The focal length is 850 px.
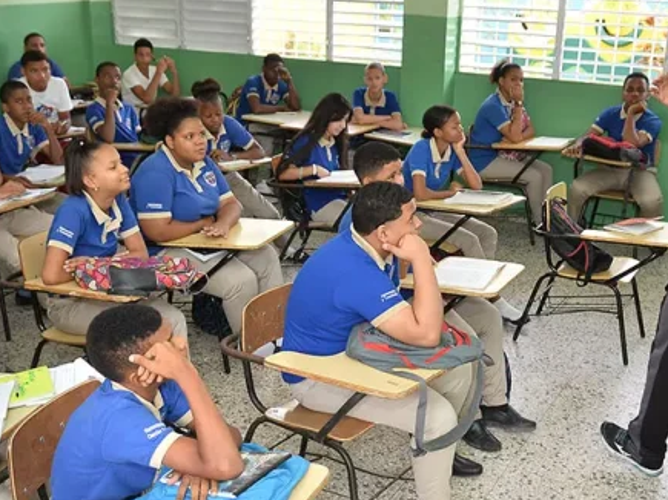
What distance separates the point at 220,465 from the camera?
5.94ft

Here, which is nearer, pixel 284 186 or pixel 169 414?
pixel 169 414

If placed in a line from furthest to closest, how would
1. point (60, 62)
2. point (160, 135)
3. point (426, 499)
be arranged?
point (60, 62), point (160, 135), point (426, 499)

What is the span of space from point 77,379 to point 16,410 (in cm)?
21

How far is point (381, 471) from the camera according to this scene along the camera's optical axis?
314 cm

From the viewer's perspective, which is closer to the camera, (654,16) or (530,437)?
(530,437)

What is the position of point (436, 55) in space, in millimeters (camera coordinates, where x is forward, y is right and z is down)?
(6652, 806, -1514)

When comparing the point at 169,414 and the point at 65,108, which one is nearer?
the point at 169,414

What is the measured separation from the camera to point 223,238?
153 inches

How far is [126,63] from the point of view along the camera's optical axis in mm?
8465

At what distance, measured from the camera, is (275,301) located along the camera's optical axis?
2.97m

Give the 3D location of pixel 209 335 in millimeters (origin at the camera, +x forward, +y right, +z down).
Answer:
(4443, -648, 447)

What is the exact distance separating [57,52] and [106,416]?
273 inches

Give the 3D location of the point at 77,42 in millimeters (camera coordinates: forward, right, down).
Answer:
(8290, -2451, -1988)

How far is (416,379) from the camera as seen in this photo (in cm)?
240

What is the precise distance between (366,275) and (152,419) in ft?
2.94

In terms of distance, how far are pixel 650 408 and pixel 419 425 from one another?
35.4 inches

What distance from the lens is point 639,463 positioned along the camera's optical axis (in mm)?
3062

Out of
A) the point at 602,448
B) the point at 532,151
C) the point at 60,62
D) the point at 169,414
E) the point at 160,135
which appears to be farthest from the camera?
the point at 60,62

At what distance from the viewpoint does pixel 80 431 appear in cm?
187

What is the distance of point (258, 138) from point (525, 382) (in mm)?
3722

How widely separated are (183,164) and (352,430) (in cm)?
195

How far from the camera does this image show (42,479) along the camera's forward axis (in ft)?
7.00
